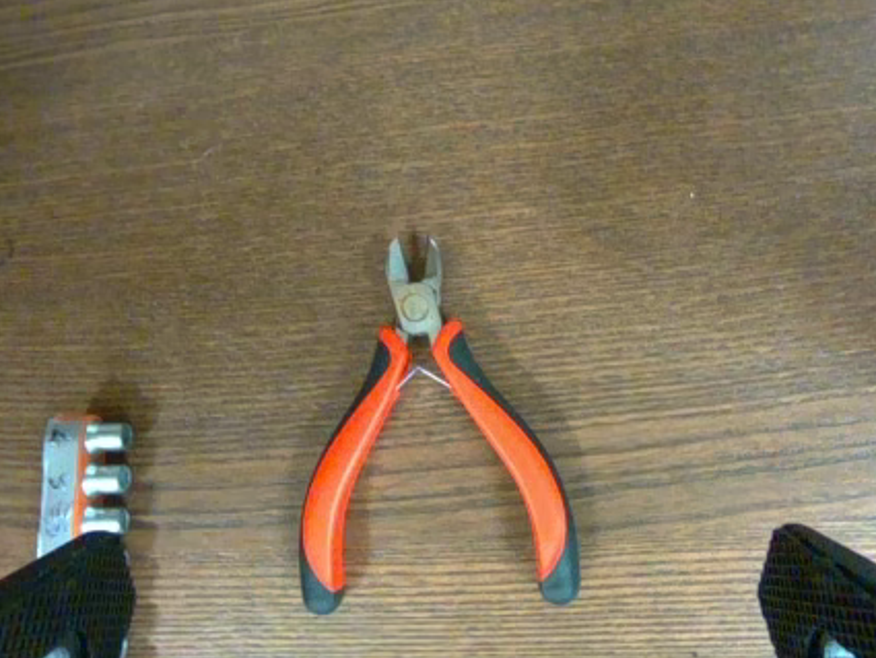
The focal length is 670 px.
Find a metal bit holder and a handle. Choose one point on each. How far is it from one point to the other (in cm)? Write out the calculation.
Metal bit holder: at (85, 442), depth ≈ 19.7 cm
Handle: at (520, 450), depth ≈ 18.0 cm
Offset in the image plane ≈ 12.7 cm
Depth offset = 19.7 - 18.0 = 1.7 cm
Straight-line distance = √(offset in the image plane² + depth offset²) = √(12.7² + 1.7²) = 12.8 cm
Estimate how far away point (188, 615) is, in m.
0.199
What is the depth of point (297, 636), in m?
0.194
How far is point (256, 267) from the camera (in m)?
0.212
